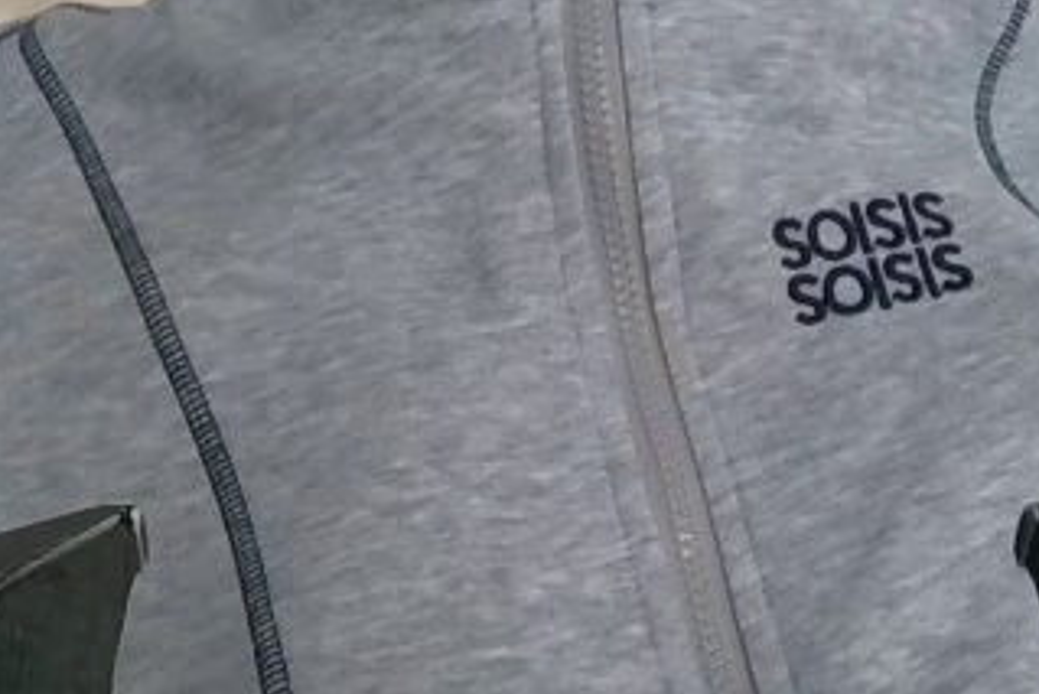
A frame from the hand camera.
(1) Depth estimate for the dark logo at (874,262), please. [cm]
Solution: 29.0
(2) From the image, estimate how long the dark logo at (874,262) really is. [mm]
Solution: 40
